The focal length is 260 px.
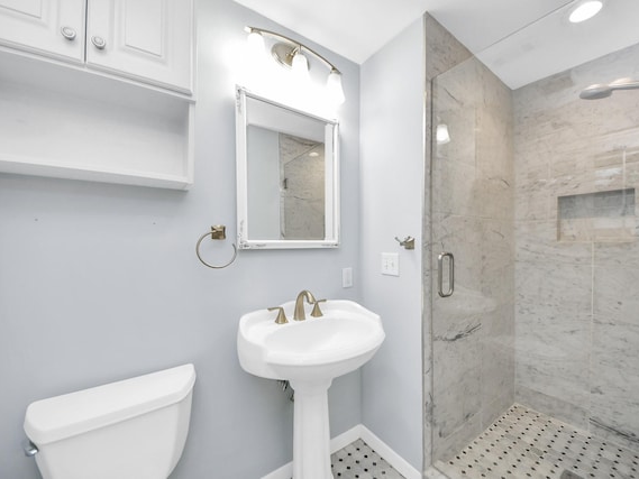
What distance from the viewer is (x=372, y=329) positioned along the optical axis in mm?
1169

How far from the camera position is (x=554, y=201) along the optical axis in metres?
1.60

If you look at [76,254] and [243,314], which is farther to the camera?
[243,314]

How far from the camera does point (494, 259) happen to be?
5.44ft

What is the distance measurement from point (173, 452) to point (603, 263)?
2.25m

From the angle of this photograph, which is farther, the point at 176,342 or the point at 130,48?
the point at 176,342

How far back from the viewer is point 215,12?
1.16 metres

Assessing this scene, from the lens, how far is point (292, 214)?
4.50 ft

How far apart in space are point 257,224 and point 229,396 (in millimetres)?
797

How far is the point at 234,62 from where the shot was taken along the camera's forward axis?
1.20 meters

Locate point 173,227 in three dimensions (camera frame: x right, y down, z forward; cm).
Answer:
(-59, -5, 106)

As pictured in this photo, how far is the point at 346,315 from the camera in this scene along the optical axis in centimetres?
134

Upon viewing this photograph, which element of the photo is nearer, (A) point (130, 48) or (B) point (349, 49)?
(A) point (130, 48)

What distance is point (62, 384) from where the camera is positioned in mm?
880

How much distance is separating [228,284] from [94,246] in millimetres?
496

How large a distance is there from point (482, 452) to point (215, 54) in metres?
2.44

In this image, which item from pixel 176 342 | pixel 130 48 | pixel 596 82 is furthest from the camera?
pixel 596 82

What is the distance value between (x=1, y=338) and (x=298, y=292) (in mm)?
1044

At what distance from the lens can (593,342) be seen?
1517mm

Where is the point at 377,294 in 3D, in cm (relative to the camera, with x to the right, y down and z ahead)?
(35, 33, 154)

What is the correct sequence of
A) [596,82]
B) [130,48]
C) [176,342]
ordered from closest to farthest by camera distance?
[130,48]
[176,342]
[596,82]

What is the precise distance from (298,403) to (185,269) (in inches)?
29.4

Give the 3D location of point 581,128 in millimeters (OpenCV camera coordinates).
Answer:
(1444, -613, 1426)
